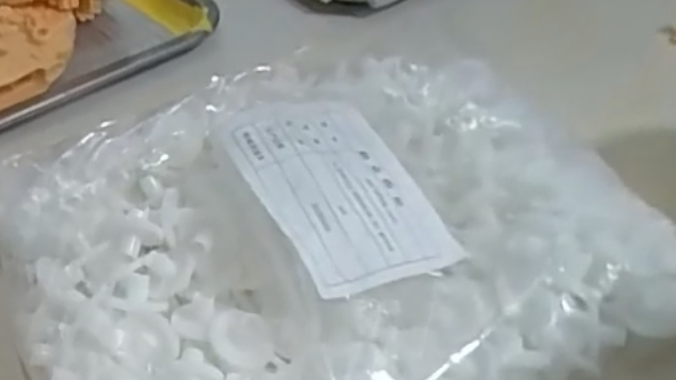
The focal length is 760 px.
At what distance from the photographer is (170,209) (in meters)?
0.35

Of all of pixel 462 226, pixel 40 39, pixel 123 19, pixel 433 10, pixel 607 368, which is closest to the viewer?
pixel 607 368

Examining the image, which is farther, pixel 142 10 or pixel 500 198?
pixel 142 10

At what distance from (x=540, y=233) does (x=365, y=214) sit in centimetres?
8.0

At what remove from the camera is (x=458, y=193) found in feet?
1.30

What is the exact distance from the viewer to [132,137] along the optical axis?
392 millimetres

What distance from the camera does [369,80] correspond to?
427 millimetres

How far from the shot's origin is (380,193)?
34.2cm

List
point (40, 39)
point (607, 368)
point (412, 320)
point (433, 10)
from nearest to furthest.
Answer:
1. point (412, 320)
2. point (607, 368)
3. point (40, 39)
4. point (433, 10)

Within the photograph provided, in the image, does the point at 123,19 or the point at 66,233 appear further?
the point at 123,19

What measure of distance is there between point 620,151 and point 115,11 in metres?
0.36

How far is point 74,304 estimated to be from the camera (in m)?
0.32

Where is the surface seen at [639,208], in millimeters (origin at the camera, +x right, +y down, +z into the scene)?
(133, 10, 382)

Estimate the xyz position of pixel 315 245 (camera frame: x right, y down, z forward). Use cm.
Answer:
(-0.9, 2.3, 31.3)

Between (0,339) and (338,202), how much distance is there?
0.569 ft

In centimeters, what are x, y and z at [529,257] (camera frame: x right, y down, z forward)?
(7.9, 3.0, 34.8)

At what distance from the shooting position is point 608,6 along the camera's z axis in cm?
74.5

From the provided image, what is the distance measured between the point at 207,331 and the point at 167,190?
78 millimetres

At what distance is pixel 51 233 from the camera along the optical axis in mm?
345

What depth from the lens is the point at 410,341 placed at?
32.2 centimetres

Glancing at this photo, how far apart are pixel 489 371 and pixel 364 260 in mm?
65

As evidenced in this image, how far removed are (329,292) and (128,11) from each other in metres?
0.35

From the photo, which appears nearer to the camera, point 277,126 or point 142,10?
point 277,126
